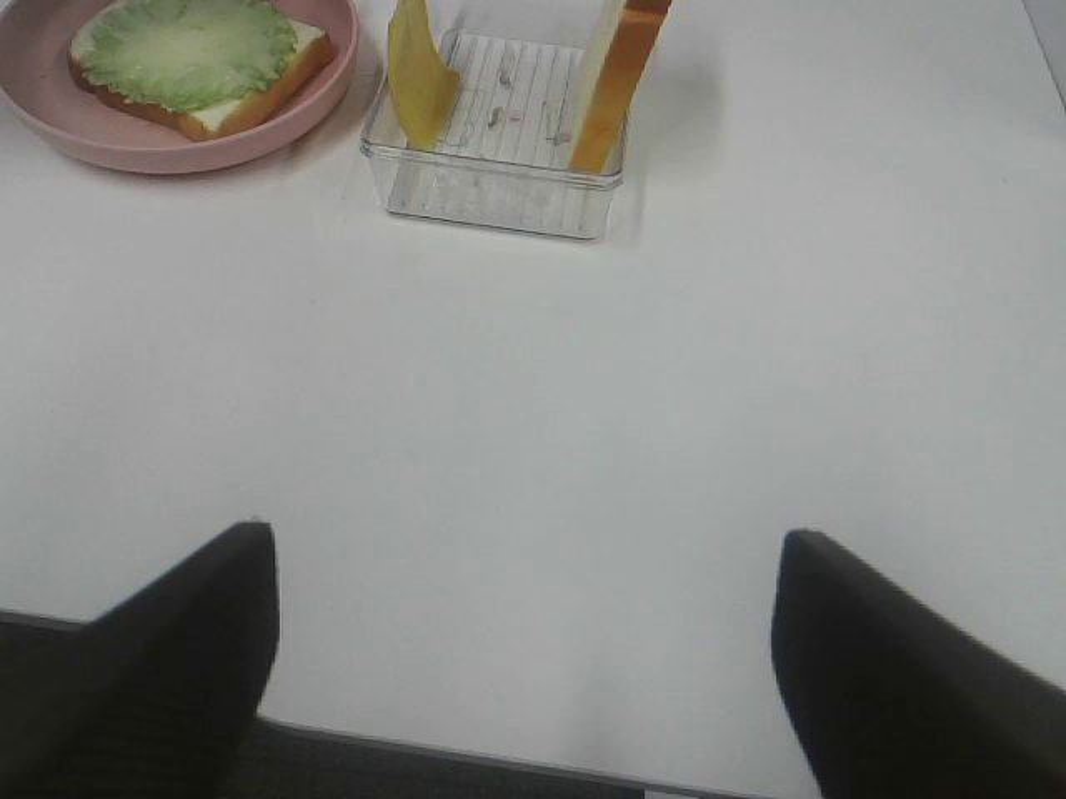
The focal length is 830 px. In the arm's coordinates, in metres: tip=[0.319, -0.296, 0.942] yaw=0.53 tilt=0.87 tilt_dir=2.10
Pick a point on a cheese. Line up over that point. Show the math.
Cheese: at (423, 87)
Going straight down, the gripper lands at: (520, 736)
Error right in the image ≈ -0.053 m
Error up in the image ≈ 0.336 m
Image right, in the arm's axes = (cos(yaw), sin(yaw)) = (cos(0.53), sin(0.53)) = (0.863, 0.506)
Image up, in the arm's axes = (-sin(yaw), cos(yaw)) = (-0.506, 0.863)
Move = error right · image right + error up · image up = -0.053 · (0.863, 0.506) + 0.336 · (-0.506, 0.863) = (-0.216, 0.263) m
Goal = tip + move = (0.319, -0.296) + (-0.216, 0.263) = (0.103, -0.033) m
Distance to move = √((-0.216)² + 0.263²) = 0.340 m
Lined up already (within 0.02 m)? 0.340 ≥ 0.02, so no
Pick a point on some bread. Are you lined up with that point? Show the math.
Bread: at (227, 117)
Going straight down, the gripper lands at: (520, 736)
Error right in the image ≈ -0.157 m
Error up in the image ≈ 0.309 m
Image right, in the arm's axes = (cos(yaw), sin(yaw)) = (cos(0.53), sin(0.53)) = (0.863, 0.506)
Image up, in the arm's axes = (-sin(yaw), cos(yaw)) = (-0.506, 0.863)
Move = error right · image right + error up · image up = -0.157 · (0.863, 0.506) + 0.309 · (-0.506, 0.863) = (-0.292, 0.187) m
Goal = tip + move = (0.319, -0.296) + (-0.292, 0.187) = (0.027, -0.109) m
Distance to move = √((-0.292)² + 0.187²) = 0.347 m
Lined up (within 0.02 m)? 0.347 ≥ 0.02, so no
